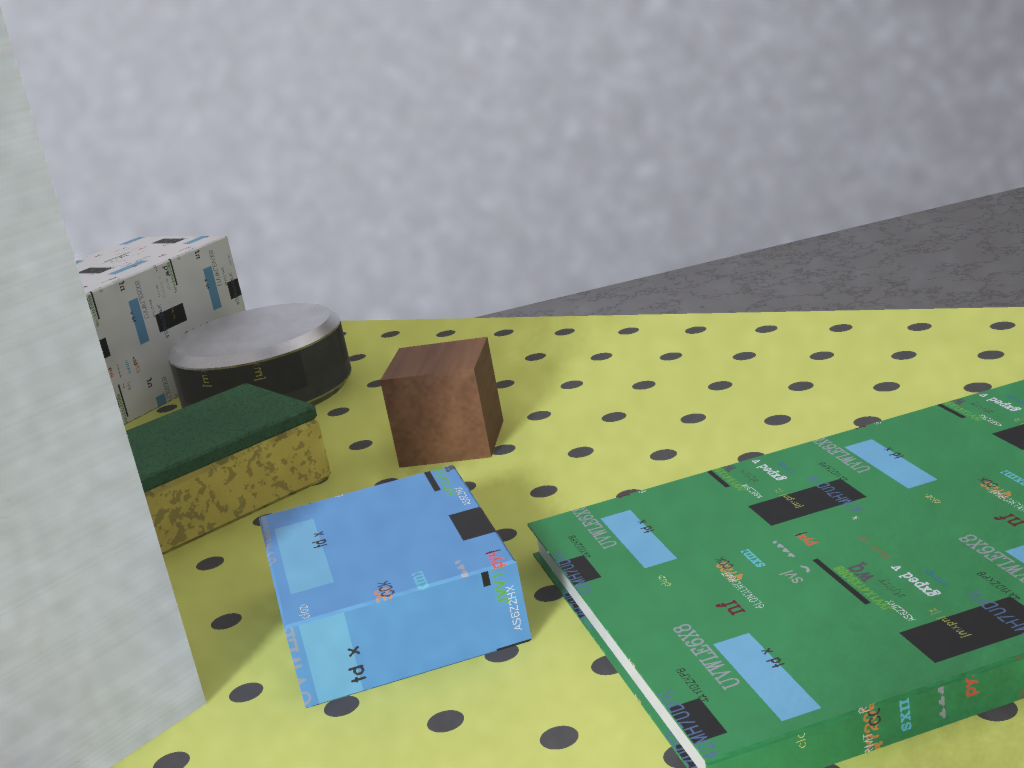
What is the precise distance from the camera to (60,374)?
355 millimetres

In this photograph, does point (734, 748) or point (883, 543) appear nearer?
point (734, 748)

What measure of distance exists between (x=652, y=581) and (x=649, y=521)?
40 mm

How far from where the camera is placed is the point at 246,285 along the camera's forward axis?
11.700 ft

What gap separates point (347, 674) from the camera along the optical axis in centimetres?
39.0

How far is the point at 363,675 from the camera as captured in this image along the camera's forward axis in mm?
391

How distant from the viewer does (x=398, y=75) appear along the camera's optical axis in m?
3.494

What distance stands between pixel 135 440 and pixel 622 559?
0.224 metres

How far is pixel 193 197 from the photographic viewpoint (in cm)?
346.7

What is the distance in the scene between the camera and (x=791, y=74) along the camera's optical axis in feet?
12.262

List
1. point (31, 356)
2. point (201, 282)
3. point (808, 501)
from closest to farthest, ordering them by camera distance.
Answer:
point (31, 356), point (808, 501), point (201, 282)

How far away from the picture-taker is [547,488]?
0.504 meters

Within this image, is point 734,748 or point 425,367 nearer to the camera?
point 734,748

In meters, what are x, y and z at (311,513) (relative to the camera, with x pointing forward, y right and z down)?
(0.451, -0.068, 0.044)

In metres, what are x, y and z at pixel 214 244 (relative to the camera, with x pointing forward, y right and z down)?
(0.703, -0.156, -0.073)

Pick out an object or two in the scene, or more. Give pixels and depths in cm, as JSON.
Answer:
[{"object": "box", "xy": [391, 584], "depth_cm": 39.3}, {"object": "sponge", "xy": [225, 460], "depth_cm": 51.9}]

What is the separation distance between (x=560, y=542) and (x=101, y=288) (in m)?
0.317

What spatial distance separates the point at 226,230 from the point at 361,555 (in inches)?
126.31
